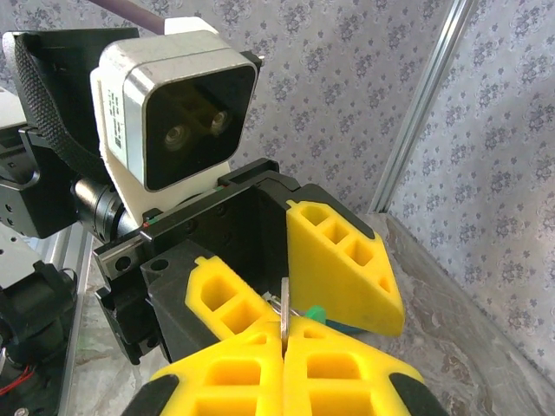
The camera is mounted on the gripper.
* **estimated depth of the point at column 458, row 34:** 71.1 cm.
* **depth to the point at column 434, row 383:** 52.7 cm.
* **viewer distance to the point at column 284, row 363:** 6.7 cm.
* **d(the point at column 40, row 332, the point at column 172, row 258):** 40.6 cm.
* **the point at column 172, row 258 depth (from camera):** 11.9 cm.
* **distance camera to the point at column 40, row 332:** 40.8 cm.
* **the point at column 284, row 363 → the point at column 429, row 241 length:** 84.6 cm.
